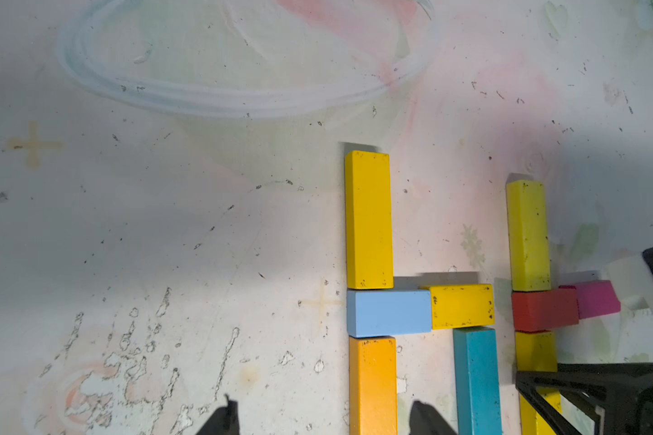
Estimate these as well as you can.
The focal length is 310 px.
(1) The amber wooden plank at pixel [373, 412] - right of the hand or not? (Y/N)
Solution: Y
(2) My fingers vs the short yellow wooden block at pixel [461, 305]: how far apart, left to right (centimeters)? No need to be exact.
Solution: right by 10 cm
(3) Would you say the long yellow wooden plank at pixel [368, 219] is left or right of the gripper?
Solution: right
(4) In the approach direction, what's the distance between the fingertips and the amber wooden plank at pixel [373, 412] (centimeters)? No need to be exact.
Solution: ~7 cm
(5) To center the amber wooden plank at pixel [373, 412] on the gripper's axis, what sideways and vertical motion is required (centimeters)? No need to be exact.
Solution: right by 3 cm; down by 10 cm
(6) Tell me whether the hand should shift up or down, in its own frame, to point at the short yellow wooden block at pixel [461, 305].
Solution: down
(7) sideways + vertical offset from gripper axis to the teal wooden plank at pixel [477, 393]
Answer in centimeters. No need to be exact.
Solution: right by 11 cm; down by 11 cm
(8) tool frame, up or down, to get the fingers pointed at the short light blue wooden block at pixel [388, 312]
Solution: down
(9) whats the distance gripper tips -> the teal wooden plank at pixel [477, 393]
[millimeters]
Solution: ~185 mm
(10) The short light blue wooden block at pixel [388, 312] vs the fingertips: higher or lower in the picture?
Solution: higher
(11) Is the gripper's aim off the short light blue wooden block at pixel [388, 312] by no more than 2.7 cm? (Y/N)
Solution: N
